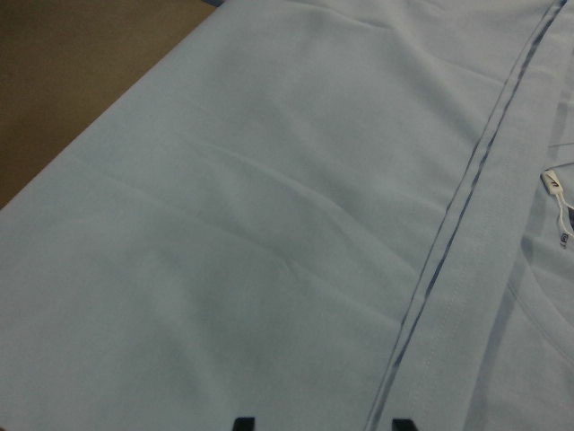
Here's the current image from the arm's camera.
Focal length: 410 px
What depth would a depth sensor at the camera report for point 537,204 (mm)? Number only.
277
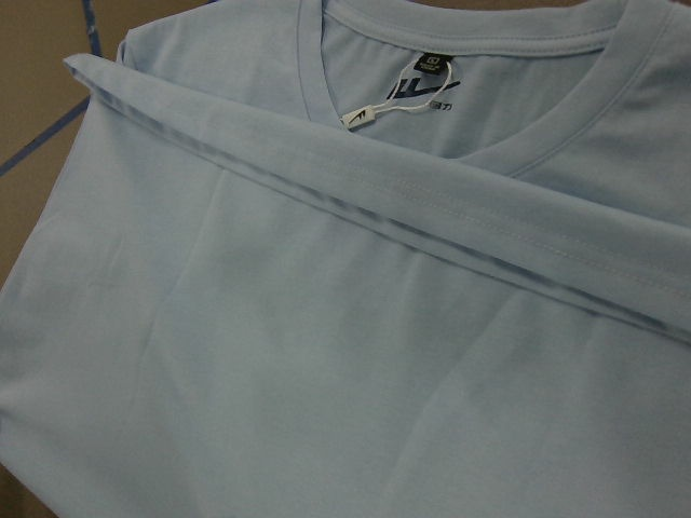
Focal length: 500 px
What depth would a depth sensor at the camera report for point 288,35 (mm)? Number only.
308
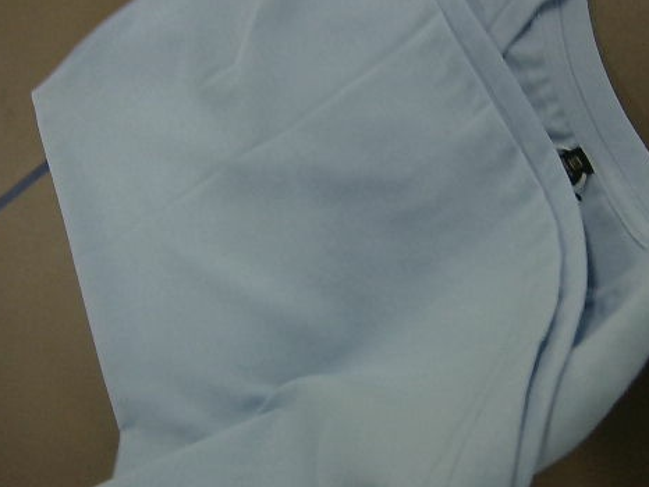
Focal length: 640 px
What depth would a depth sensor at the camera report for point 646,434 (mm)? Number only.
280
